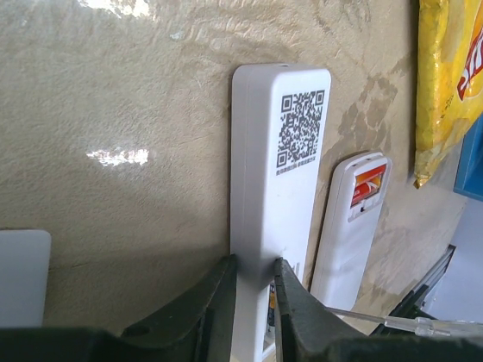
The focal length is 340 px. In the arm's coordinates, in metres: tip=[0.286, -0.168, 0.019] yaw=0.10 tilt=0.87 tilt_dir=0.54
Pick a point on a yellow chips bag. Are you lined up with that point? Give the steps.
Yellow chips bag: pixel (467, 36)
Going straight down, the gripper lands at: (254, 265)
Offset right in the image ≈ 0.206 m
Offset up in the image ≈ 0.087 m
Image right, in the arm's axes = (cos(yaw), sin(yaw)) = (cos(0.10), sin(0.10)) = (0.995, 0.100)
Image up, in the arm's axes = (-sin(yaw), cos(yaw)) = (-0.100, 0.995)
Move = offset right × image right + offset up × image up = 0.206 × (0.995, 0.100) + 0.087 × (-0.100, 0.995) = (0.196, 0.107) m
Goal = tip + move = (0.286, -0.168) + (0.196, 0.107) = (0.482, -0.061) m
Length of the move = √(0.196² + 0.107²) = 0.223 m
Lined up (within 0.02 m)? 0.223 ≥ 0.02, so no
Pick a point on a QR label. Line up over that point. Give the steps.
QR label: pixel (300, 108)
Going straight down, the gripper lands at: (254, 265)
Offset right in the image ≈ 0.014 m
Offset up in the image ≈ 0.067 m
Image right, in the arm's axes = (cos(yaw), sin(yaw)) = (cos(0.10), sin(0.10)) = (0.995, 0.100)
Image up, in the arm's axes = (-sin(yaw), cos(yaw)) = (-0.100, 0.995)
Move = offset right × image right + offset up × image up = 0.014 × (0.995, 0.100) + 0.067 × (-0.100, 0.995) = (0.007, 0.068) m
Goal = tip + move = (0.286, -0.168) + (0.007, 0.068) = (0.293, -0.100) m
Length of the move = √(0.007² + 0.068²) = 0.068 m
Lined up already (within 0.02 m)? 0.068 ≥ 0.02, so no
